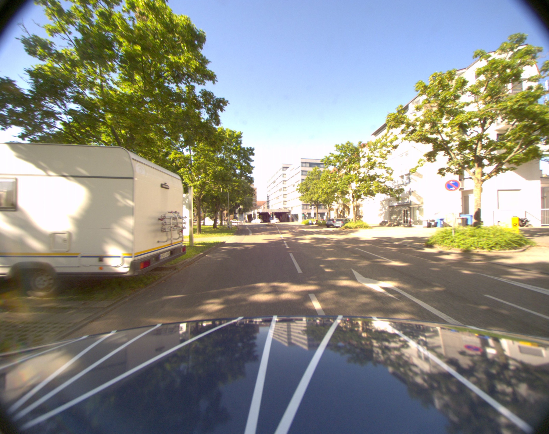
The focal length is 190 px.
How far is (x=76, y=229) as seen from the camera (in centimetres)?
357

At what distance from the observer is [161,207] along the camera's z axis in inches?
187

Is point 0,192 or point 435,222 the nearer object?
point 0,192

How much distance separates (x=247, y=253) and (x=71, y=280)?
6322 mm

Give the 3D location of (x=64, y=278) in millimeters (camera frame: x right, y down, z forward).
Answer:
(-3910, 1105, 3568)

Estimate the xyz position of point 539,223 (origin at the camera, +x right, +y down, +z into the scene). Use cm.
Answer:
(2738, 47, 1998)

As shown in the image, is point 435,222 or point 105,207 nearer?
point 105,207

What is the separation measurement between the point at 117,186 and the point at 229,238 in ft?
43.6

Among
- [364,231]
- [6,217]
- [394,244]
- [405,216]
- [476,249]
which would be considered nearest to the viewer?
[6,217]

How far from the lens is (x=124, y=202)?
3600 millimetres

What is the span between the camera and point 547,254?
26.2 ft

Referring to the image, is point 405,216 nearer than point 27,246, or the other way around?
point 27,246

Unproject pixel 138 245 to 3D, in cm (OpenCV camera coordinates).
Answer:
(-279, 54, 393)

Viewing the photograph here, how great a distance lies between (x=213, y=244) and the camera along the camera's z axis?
38.9 feet

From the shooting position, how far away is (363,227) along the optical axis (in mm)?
24262

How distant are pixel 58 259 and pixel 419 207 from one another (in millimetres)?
28871

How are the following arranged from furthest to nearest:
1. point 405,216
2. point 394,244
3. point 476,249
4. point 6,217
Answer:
point 405,216
point 394,244
point 476,249
point 6,217

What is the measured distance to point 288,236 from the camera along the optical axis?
56.8 ft

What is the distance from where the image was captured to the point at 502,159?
9.39 m

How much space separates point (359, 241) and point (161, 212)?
12927 mm

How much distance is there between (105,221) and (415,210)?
94.7ft

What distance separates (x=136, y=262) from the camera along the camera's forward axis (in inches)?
152

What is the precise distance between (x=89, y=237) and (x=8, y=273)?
5.08ft
